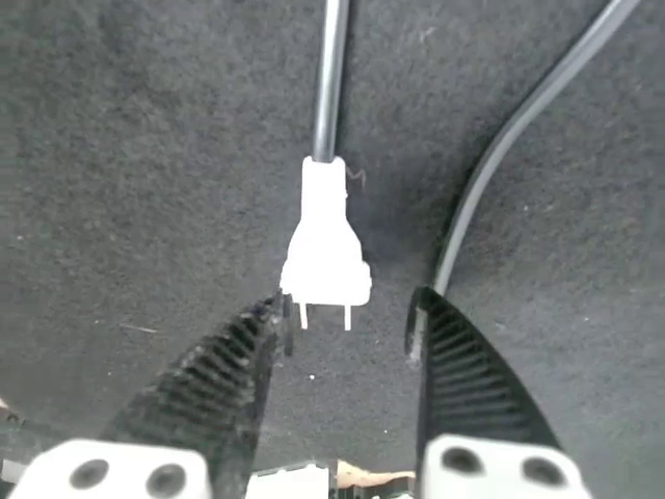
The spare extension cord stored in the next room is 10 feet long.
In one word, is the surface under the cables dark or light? Dark
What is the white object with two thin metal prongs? It is a two-prong electrical plug.
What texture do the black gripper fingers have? Ridged, with parallel ribs
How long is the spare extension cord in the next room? 10 feet
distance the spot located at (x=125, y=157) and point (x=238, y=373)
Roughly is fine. 6 cm
